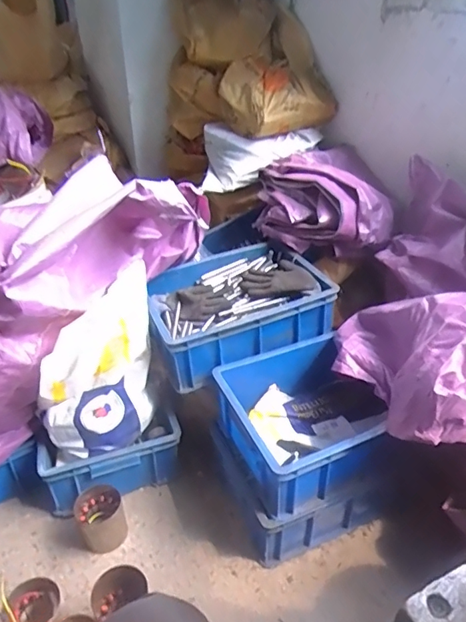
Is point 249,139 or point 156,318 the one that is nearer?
point 156,318

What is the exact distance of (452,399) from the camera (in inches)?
27.86

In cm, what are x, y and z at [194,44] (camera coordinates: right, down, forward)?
(-11.5, -79.7, 143.7)

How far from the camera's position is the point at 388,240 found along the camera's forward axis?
117.8 cm

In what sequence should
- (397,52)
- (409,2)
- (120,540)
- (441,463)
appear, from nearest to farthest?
(441,463), (120,540), (409,2), (397,52)

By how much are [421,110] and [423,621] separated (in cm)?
116.6

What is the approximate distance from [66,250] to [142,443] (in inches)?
16.96

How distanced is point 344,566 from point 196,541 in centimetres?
30.2

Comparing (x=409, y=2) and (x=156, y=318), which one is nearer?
(x=156, y=318)

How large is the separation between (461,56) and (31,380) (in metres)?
1.146

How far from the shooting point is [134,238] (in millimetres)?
1086

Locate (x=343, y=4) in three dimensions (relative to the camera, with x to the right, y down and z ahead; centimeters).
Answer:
(30.8, -84.9, 133.2)

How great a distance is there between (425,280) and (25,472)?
39.40 inches

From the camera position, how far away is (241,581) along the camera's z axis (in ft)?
2.983

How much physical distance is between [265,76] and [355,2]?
301 millimetres

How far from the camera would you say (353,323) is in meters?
1.076

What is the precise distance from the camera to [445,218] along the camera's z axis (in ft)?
3.534

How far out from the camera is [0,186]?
1.424 m

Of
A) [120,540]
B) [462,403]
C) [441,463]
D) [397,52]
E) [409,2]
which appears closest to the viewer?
[462,403]

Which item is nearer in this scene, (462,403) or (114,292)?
(462,403)

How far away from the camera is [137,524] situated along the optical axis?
101.7 cm

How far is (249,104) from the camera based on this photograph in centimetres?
142.3

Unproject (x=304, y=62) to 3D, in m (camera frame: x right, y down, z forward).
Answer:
(0.213, -0.740, 1.431)
